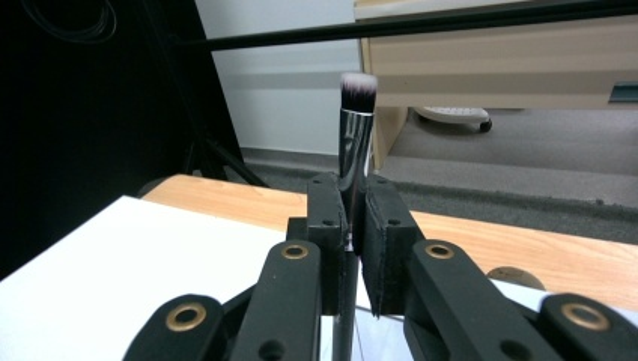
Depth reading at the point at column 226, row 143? around 153.0 cm
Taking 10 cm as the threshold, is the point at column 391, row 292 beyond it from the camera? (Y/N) N
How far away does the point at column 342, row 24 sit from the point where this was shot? around 93.2 cm
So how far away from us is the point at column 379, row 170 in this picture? around 153.3 cm
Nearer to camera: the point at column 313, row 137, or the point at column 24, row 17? the point at column 24, row 17
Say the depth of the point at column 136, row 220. around 45.9 cm
